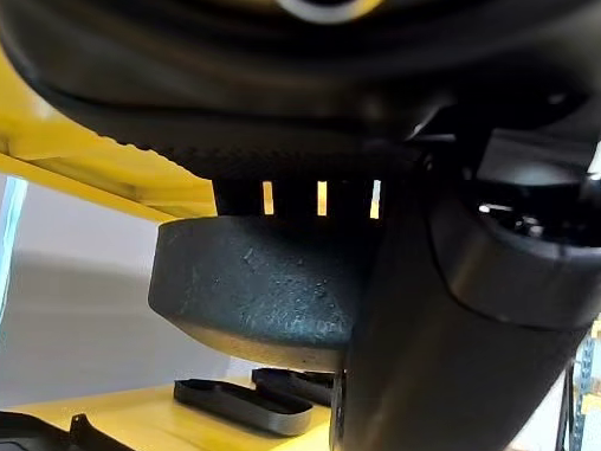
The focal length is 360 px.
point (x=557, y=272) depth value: 6 centimetres
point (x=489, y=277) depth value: 6 centimetres
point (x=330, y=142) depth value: 7 centimetres
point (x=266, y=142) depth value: 7 centimetres
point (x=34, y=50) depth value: 6 centimetres
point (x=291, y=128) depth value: 6 centimetres
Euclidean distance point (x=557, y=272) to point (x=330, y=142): 5 centimetres
